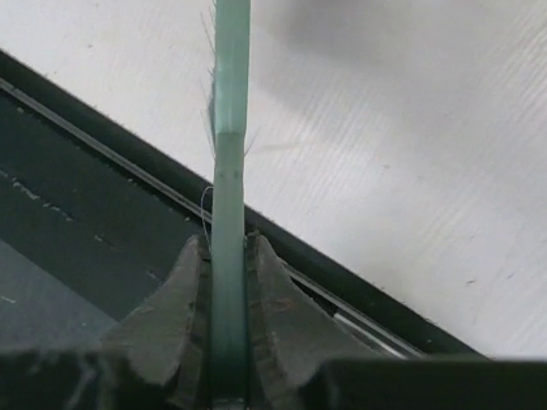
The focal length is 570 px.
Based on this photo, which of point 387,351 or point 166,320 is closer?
point 166,320

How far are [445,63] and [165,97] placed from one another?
0.182 metres

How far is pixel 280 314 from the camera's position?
91 mm

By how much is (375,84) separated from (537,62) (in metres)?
0.086

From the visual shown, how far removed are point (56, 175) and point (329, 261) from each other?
226mm

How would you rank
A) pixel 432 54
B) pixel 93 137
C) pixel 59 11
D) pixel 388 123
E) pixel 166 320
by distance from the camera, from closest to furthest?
pixel 166 320 → pixel 432 54 → pixel 388 123 → pixel 59 11 → pixel 93 137

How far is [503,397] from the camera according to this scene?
3.4 cm

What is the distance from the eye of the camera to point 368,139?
1.151ft

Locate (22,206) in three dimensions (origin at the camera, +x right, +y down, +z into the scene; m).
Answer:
(-0.212, 0.002, 0.463)

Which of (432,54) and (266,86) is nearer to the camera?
(432,54)

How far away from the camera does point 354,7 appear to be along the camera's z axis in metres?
0.322

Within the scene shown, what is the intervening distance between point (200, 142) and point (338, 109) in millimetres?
100

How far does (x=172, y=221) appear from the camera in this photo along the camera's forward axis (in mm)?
424

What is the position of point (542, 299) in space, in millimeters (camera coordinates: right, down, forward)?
(164, 58, 358)

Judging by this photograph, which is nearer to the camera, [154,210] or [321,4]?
[321,4]

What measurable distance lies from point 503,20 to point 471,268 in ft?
0.494

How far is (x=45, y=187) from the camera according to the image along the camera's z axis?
44.9 cm

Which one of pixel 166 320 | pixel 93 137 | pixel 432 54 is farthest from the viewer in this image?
pixel 93 137

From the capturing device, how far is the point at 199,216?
0.420m

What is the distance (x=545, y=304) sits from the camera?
0.359m

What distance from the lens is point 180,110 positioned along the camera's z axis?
382 millimetres

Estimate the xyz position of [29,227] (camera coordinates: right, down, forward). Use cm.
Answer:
(-20.9, 1.9, 47.0)

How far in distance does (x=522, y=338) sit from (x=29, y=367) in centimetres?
38.8
